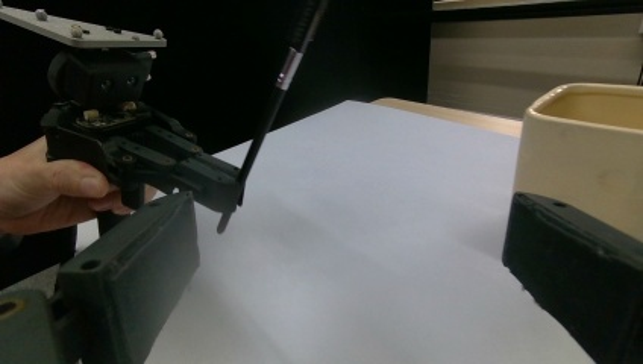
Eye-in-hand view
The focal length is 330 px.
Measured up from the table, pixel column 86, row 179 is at 0.126 m.
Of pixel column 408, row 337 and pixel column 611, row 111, pixel column 611, row 111 is higher.
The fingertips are 0.135 m off the table.
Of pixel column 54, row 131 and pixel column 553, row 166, pixel column 54, row 131 is higher.
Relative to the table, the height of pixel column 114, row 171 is 0.126 m.
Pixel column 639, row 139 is 0.104 m above the table.
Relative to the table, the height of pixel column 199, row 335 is 0.000 m.
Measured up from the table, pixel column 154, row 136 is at 0.132 m.
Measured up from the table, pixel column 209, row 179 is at 0.113 m.
